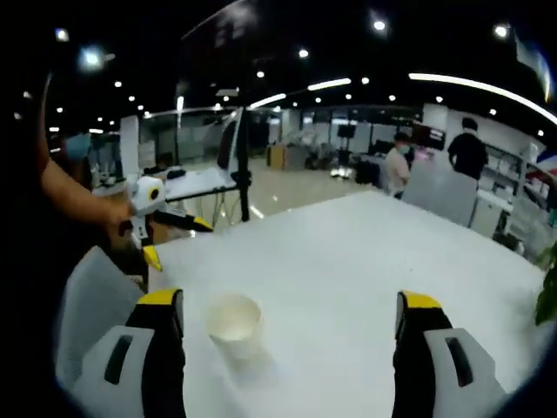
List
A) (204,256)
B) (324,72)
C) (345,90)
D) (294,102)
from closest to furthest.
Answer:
(204,256) → (324,72) → (345,90) → (294,102)

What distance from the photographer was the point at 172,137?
5.019 metres

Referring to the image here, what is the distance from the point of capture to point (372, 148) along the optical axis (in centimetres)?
450.7

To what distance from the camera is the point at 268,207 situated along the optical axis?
3096mm

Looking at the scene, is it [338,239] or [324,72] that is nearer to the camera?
[338,239]

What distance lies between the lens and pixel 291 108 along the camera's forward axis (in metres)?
5.257

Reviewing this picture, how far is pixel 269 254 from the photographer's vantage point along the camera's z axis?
0.481 metres

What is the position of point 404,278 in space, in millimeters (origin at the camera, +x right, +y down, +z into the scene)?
(293, 166, 378)

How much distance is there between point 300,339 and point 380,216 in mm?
643

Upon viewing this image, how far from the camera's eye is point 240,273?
0.408m

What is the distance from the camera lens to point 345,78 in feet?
10.811

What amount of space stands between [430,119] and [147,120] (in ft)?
28.191

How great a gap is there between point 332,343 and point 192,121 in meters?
6.722

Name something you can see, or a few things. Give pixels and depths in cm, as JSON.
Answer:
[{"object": "cup", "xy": [235, 325], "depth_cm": 17.5}]

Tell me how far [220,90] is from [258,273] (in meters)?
5.768

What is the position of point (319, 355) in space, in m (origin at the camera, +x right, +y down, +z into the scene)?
(0.050, 0.225, 0.223)

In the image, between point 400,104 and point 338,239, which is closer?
point 338,239

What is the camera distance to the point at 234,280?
38.2 cm
